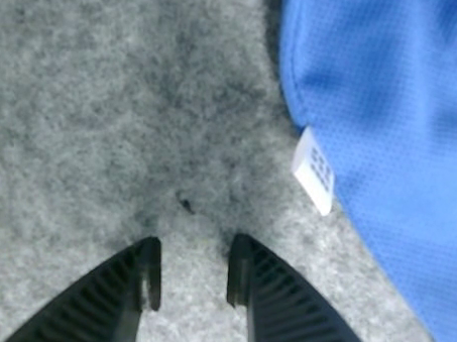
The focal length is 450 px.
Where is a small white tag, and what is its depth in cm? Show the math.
Location: (314, 169)
Edge pixels: (297, 142), (330, 207)
Apparent size = √((330 − 297)² + (207 − 142)²) = 73 px
Real size ≈ 1.8 cm
Distance = focal length × real size ÷ apparent size = 450 × 1.8 ÷ 73 = 11.1 cm
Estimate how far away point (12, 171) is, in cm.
11.9
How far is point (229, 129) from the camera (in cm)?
12.0
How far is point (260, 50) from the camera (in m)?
0.12
